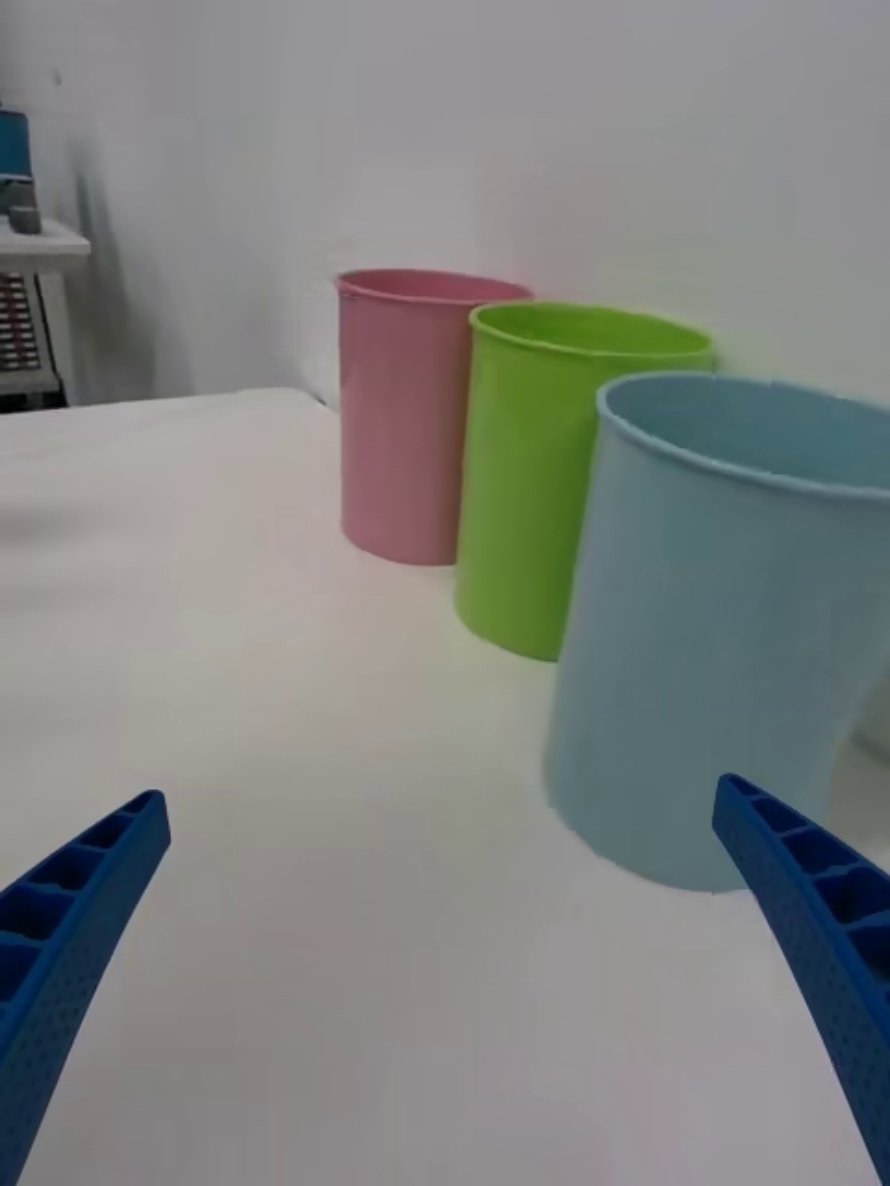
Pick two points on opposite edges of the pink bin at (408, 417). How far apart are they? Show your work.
Real size ≈ 26.5 cm
Edge pixels: (380, 557), (437, 272)
Apparent size = sqrt((437 - 380)^2 + (557 - 272)^2) = 291 px
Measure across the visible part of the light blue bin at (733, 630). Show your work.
Real size ≈ 26.7 cm
Edge pixels: (690, 890), (766, 383)
Apparent size = sqrt((766 - 690)^2 + (890 - 383)^2) = 513 px
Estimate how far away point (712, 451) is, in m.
0.402
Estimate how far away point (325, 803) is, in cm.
40.1
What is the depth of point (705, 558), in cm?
28.2
